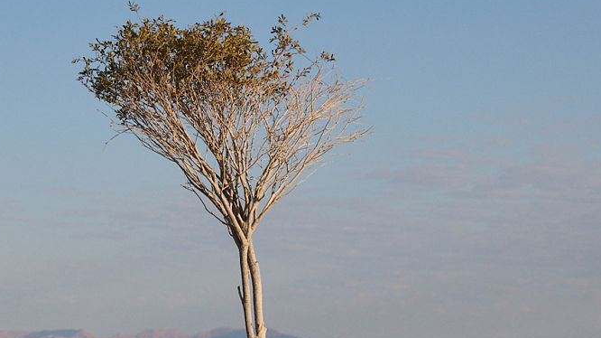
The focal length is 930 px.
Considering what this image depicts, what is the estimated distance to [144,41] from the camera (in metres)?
20.2

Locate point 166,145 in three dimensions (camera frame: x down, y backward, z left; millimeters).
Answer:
(-512, -20322, 2962)

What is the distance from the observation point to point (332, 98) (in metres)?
21.2

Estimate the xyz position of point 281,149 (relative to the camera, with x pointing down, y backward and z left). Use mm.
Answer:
(-436, -20537, 439)

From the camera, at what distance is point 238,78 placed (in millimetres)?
20349

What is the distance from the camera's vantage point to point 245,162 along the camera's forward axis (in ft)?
66.5

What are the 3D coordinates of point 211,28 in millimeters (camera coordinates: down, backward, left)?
(-3098, -20302, 1965)

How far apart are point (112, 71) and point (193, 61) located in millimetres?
1915

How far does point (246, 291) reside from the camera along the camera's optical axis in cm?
1943

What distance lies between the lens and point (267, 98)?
20819mm

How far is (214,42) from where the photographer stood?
20.0 m

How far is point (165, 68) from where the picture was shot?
66.4 feet

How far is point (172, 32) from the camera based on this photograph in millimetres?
20191

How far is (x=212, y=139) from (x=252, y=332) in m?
4.22
